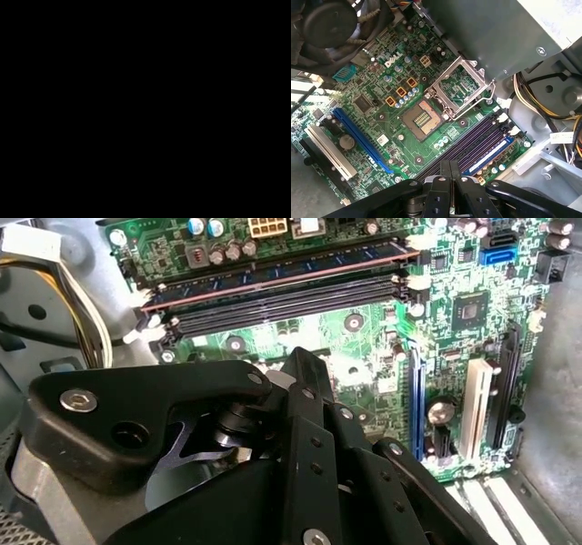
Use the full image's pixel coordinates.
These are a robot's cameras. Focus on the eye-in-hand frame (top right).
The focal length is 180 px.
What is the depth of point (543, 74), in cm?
23.3
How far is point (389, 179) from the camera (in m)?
0.239
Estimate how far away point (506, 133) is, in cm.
21.4
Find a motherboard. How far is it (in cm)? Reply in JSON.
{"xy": [382, 113], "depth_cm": 23.7}
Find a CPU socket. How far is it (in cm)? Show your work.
Position in the image: (422, 119)
Edges: (412, 107), (432, 131)
Apparent size = sqrt((432 - 412)^2 + (131 - 107)^2) = 31 px
Actual size: about 4.0 cm
Distance from the camera = focal length * actual size / apparent size = 180 * 4.0 / 31 = 23.2 cm
